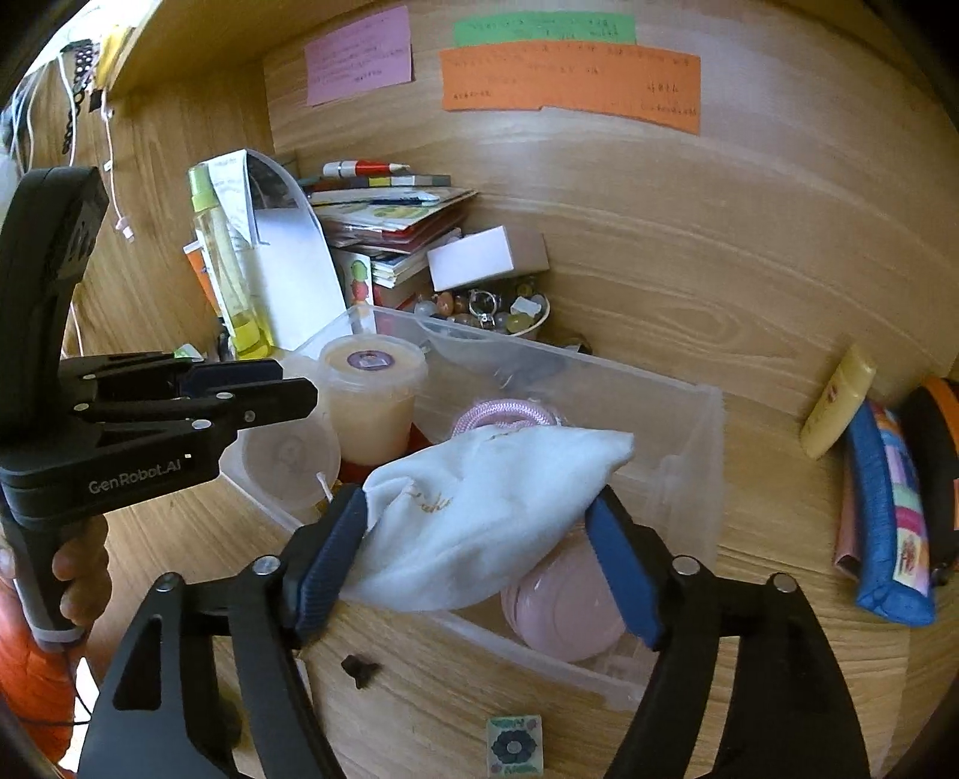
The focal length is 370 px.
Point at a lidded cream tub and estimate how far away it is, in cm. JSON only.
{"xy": [372, 395], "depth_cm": 19.6}
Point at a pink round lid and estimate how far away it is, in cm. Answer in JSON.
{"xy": [563, 606], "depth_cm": 12.5}
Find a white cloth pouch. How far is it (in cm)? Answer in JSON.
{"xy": [479, 510], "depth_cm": 10.5}
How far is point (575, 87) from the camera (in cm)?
19.3
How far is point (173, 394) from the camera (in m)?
0.14
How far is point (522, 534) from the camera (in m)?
0.10
